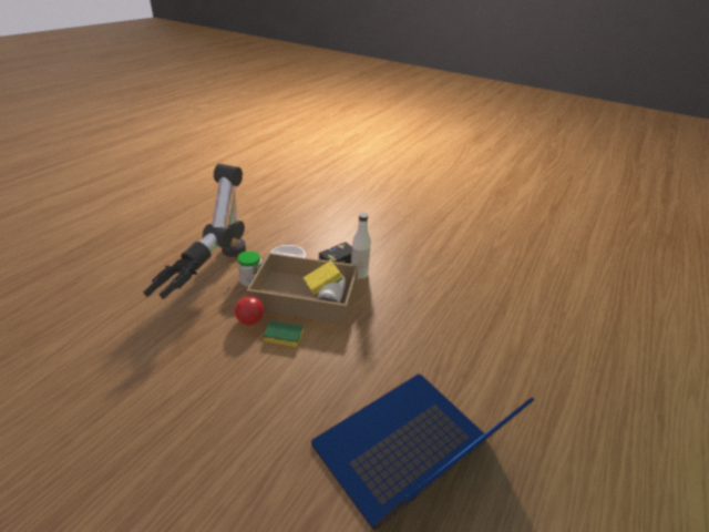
[INFO] the laptop near (x=399, y=447) to the point at (x=308, y=417) dist (m): 0.23
[INFO] the bottle near (x=361, y=247) camera distance (m): 1.45
[INFO] range to the point at (x=86, y=233) (m): 1.67
